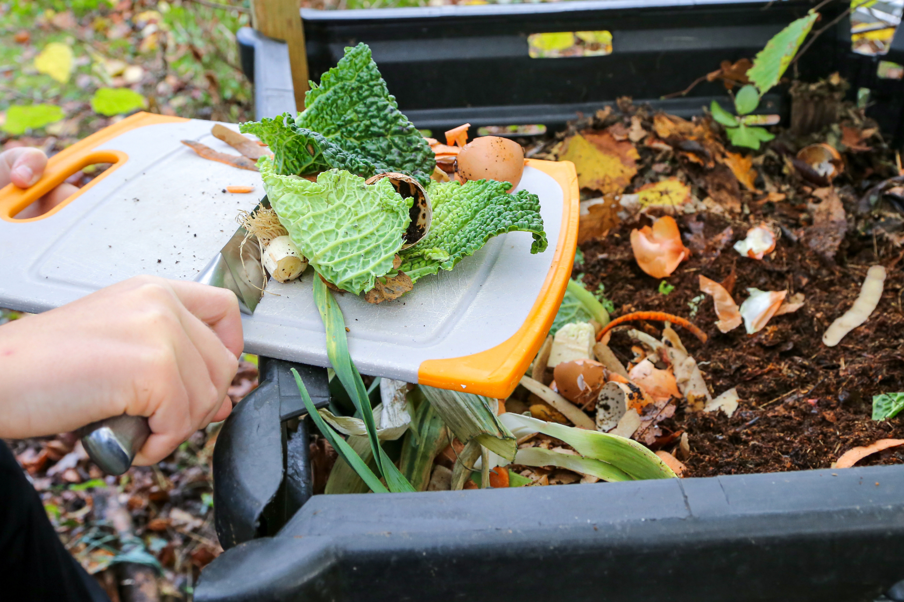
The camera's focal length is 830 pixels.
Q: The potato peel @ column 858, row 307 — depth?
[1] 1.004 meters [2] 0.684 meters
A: 2
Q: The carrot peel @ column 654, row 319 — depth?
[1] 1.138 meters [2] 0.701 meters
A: 2
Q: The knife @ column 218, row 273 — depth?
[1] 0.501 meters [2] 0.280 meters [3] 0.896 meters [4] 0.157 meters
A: 1
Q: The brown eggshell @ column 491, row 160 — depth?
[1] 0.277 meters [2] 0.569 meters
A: 2
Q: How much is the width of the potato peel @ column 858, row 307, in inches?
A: 0.7 inches
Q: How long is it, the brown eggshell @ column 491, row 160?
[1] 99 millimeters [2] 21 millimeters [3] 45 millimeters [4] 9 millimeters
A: 3
